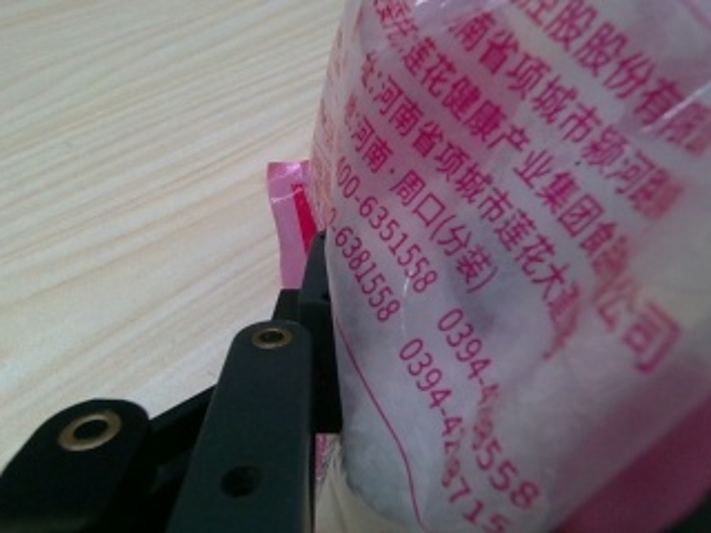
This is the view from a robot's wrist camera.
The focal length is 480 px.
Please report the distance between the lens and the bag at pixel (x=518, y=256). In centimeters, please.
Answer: 6.3 centimeters
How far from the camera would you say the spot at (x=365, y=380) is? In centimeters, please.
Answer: 7.7 centimeters
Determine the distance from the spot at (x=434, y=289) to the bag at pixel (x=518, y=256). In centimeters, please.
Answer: 1.4 centimeters
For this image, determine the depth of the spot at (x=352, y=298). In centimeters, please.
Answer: 8.1 centimeters
